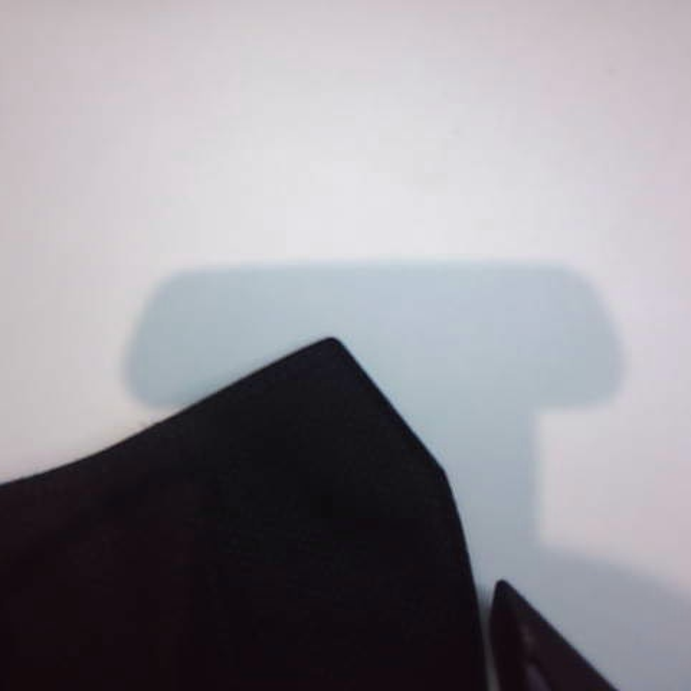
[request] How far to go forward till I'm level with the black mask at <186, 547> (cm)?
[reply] around 0.7 centimeters
